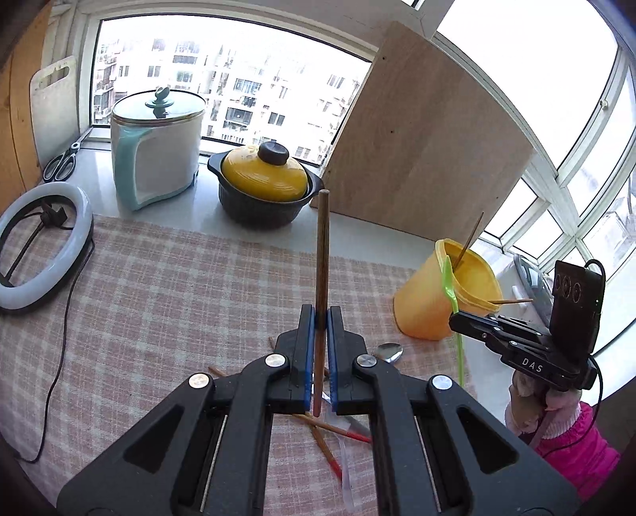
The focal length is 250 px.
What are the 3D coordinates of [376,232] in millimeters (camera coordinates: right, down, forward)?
(129, -42, 538)

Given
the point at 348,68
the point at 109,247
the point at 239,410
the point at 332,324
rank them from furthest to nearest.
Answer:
1. the point at 348,68
2. the point at 109,247
3. the point at 332,324
4. the point at 239,410

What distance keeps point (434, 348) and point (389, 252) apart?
223mm

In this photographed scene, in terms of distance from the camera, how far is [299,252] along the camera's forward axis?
0.400 m

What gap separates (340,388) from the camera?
0.071 m

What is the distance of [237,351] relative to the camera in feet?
0.847

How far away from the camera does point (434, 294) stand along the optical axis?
31.1 cm

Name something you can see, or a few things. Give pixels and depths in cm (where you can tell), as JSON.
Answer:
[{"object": "cloth", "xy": [179, 286], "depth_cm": 27.6}, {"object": "chopstick", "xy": [321, 254]}]

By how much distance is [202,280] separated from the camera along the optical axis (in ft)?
0.969

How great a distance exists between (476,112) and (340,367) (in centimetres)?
56.2

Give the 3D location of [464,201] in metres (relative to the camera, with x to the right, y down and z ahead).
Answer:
(0.382, -0.130, 0.551)

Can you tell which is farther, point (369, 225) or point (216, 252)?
point (369, 225)

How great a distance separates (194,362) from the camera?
0.744ft

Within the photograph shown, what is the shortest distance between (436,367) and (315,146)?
0.529 meters

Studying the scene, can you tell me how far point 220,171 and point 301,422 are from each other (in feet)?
1.170

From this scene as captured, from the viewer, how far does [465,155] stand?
457mm

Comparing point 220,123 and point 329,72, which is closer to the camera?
point 329,72

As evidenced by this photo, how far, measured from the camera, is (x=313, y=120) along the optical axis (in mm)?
493
